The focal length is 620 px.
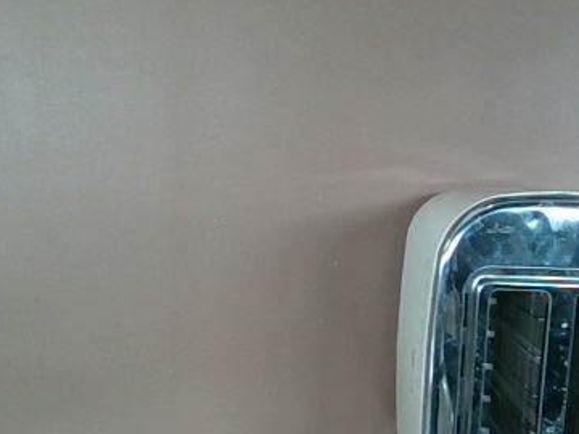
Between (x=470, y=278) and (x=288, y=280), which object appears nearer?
(x=470, y=278)

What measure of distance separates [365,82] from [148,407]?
340mm

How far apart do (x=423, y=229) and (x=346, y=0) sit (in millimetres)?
207

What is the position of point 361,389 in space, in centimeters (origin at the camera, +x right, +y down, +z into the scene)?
(6.4, 15.4, 54.1)

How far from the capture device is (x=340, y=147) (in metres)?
0.530

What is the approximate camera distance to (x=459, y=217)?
1.178 ft

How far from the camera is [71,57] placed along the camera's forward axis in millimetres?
540

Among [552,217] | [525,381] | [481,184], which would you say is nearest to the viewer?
[552,217]

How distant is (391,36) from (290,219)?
172 mm

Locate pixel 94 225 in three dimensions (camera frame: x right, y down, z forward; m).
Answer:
(-0.165, 0.009, 0.547)

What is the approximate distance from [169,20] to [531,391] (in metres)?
0.399

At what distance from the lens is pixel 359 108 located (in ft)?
1.728

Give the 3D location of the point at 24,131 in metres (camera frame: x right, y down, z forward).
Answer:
(-0.218, -0.070, 0.546)

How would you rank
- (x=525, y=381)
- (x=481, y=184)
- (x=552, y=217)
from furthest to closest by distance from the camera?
(x=481, y=184) → (x=525, y=381) → (x=552, y=217)

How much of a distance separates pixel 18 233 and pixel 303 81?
10.78 inches

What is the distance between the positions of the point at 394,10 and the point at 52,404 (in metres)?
0.450

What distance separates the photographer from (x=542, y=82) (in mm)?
516

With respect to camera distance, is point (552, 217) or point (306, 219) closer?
point (552, 217)

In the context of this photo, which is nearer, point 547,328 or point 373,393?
point 547,328

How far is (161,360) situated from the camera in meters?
0.551

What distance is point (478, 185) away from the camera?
0.524 m

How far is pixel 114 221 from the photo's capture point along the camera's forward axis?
1.791 ft

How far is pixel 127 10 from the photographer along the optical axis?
1.755 feet
